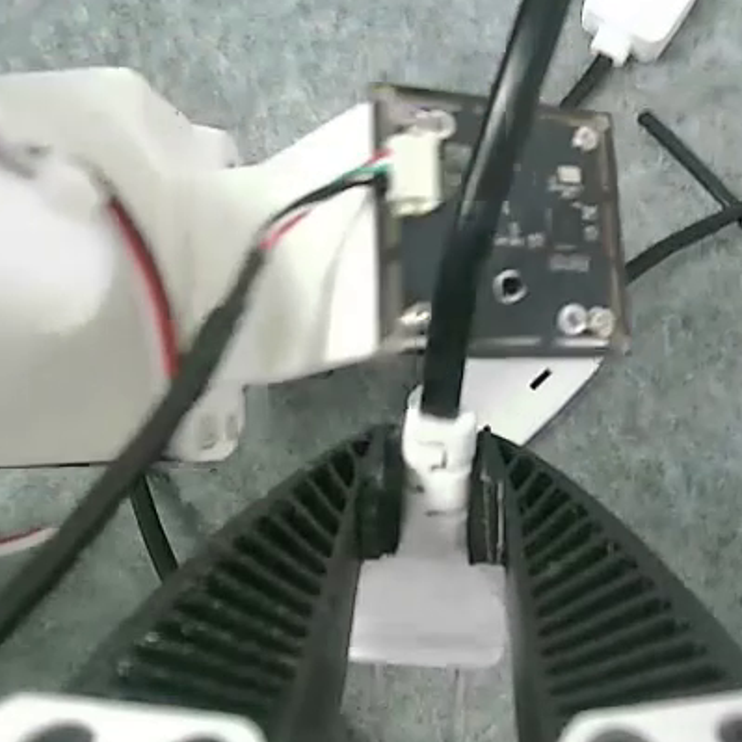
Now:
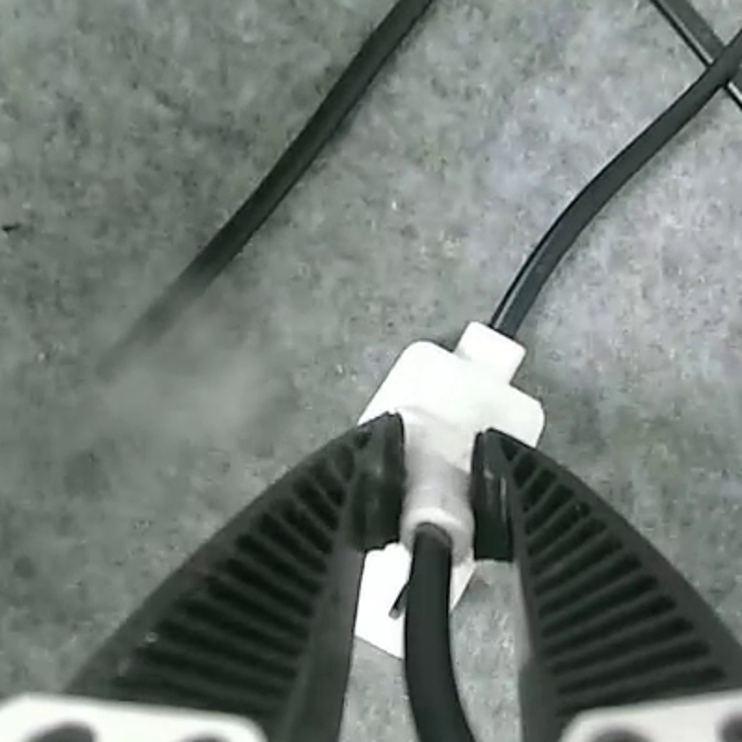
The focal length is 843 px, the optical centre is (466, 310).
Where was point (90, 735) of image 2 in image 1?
on the gripper
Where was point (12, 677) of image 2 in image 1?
hidden
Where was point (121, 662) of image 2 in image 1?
on the gripper
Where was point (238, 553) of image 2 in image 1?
on the gripper
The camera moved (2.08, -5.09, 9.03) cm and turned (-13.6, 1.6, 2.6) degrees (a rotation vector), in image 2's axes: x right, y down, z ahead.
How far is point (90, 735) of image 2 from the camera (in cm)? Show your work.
Same point in image 1: it moves with the camera, so can't triangulate
Depth by eye ≈ 7.2 cm
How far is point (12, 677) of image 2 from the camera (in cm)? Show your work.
Same point in image 1: hidden, so can't triangulate
Depth by eye ≈ 15.3 cm
